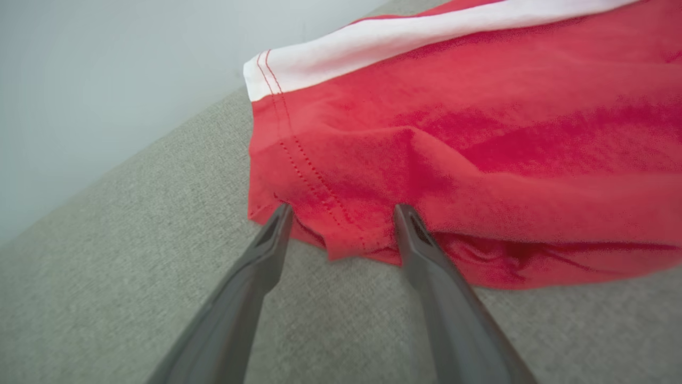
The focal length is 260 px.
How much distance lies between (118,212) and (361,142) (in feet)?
0.43

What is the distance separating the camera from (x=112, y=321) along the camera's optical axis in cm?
9.7

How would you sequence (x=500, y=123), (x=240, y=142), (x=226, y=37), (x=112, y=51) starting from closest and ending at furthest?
(x=500, y=123) → (x=240, y=142) → (x=112, y=51) → (x=226, y=37)

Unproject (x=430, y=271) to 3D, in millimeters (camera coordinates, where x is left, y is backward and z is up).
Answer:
(-25, -70, -24)

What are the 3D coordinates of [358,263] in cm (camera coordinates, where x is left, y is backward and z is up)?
(-0.6, -9.0, -2.7)

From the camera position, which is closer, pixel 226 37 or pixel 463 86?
pixel 463 86

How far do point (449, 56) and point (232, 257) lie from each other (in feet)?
0.44

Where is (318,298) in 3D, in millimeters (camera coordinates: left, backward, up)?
(7, -85, -37)

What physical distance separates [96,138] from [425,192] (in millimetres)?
328

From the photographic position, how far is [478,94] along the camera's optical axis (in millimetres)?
107

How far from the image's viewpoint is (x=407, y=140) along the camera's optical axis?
0.10m

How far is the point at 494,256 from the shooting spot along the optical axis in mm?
79

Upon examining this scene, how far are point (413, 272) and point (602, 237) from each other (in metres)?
0.05

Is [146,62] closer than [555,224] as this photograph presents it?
No

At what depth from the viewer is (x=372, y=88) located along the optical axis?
0.13m

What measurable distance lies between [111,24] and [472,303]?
0.32 m

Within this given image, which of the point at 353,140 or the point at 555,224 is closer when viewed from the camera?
the point at 555,224

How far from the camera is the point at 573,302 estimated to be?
7.1 centimetres

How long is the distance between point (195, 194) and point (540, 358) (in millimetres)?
141

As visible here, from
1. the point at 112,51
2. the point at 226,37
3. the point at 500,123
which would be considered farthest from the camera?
the point at 226,37

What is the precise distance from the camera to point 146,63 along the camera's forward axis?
0.803 ft

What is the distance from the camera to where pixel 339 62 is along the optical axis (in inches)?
5.42

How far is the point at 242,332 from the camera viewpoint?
6.5 cm
